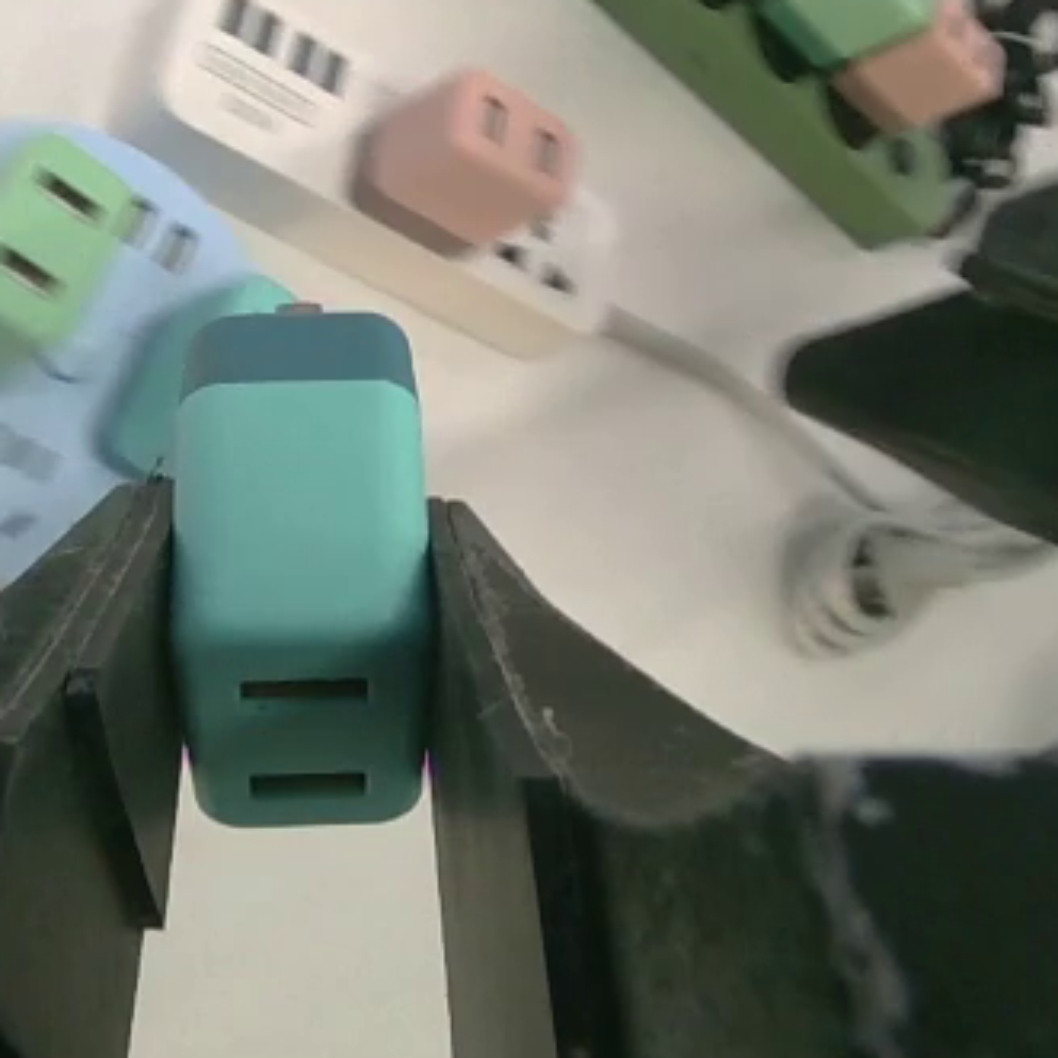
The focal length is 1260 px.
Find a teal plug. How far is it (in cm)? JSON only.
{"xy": [305, 602], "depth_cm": 12.1}
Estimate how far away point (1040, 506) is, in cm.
26.6
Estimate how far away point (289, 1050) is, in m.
0.314
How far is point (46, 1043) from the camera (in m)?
0.076
